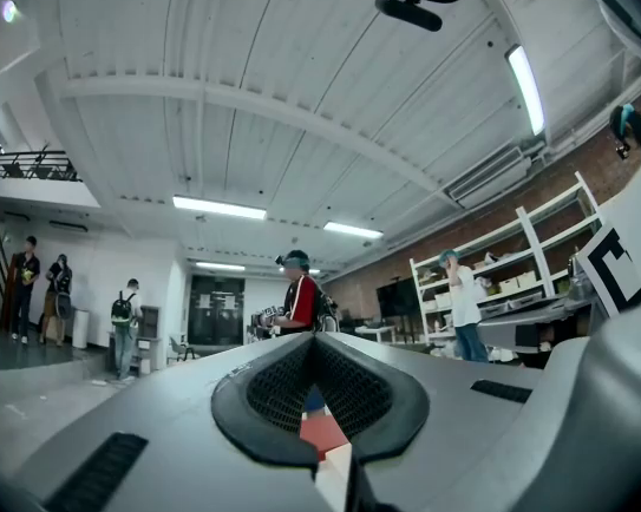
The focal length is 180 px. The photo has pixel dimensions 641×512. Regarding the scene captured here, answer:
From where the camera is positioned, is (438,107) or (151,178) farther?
(151,178)

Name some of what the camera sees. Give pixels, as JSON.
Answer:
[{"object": "red box", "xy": [321, 431]}]

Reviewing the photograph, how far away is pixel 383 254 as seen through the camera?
483.1 centimetres

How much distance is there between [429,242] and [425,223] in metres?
0.441

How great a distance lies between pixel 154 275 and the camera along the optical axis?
9.328 feet

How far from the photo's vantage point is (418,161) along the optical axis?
2.112 m

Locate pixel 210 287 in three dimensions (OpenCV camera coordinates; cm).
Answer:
(-323.2, 96.8, 473.1)

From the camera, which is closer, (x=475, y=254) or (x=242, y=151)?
(x=242, y=151)

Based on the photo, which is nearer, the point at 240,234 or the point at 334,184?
the point at 334,184

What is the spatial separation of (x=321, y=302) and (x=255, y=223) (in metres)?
2.486

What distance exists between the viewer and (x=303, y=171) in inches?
86.22

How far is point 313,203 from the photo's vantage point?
9.366 ft

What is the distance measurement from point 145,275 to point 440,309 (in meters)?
5.537

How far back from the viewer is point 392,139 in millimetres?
1790

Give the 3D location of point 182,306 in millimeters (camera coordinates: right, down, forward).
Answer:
(-3621, 1389, 3913)

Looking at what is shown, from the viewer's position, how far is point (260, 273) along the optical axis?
5.538 metres

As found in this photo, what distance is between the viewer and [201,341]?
4.119 m

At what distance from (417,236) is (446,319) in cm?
216.1
